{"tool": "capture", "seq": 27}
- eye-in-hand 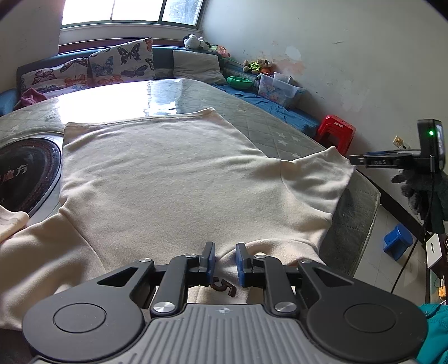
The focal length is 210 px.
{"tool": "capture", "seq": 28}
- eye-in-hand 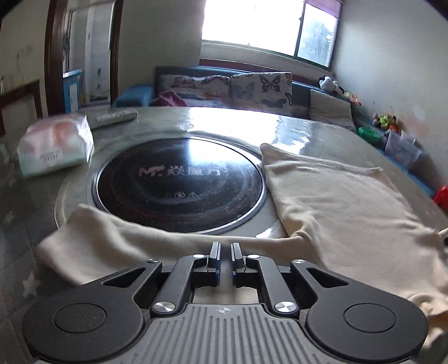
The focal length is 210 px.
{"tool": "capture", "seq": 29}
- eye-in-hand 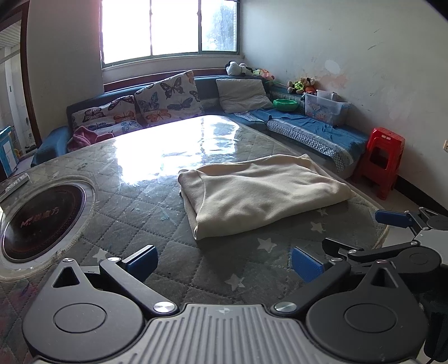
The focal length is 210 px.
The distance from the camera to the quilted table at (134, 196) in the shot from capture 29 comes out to 34 cm.
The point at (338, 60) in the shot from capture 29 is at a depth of 156 cm.
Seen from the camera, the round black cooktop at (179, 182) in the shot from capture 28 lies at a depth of 27 cm.
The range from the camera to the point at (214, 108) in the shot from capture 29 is 212 cm.
